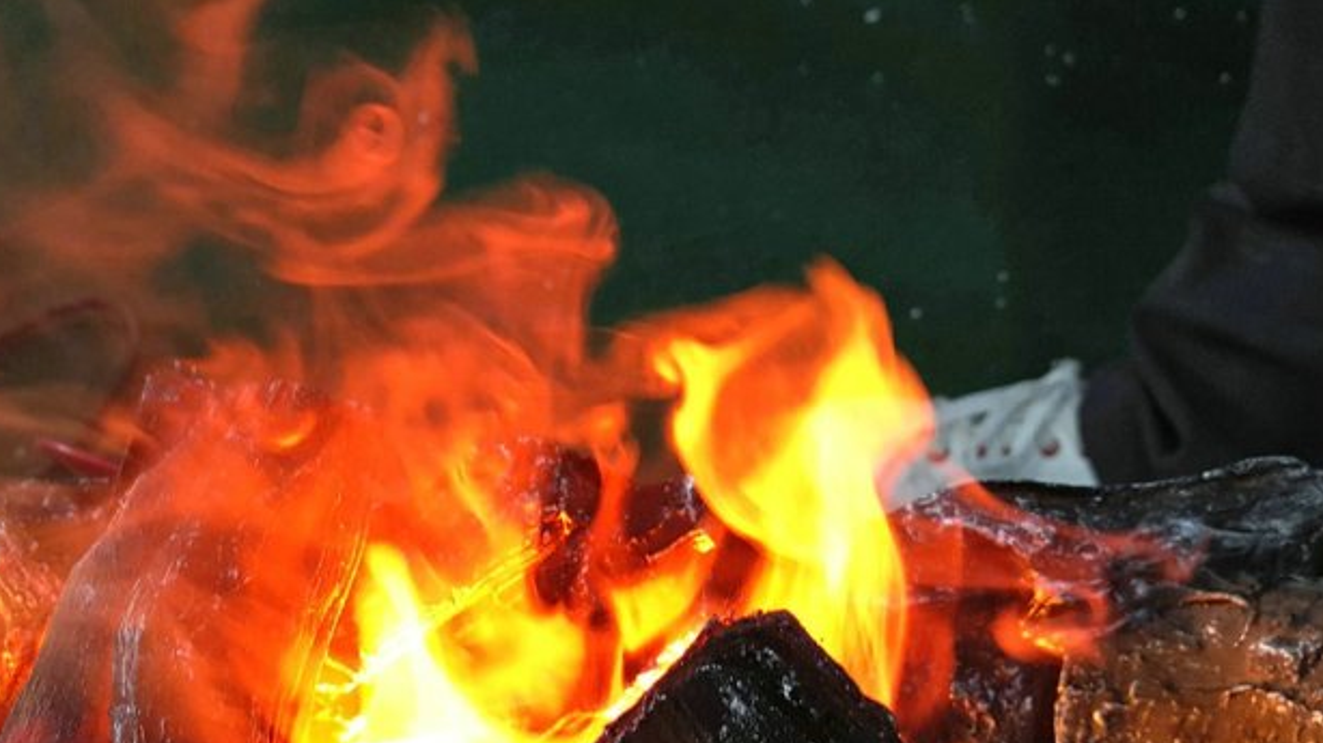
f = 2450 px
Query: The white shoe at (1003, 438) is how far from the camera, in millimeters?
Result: Around 1132 mm.
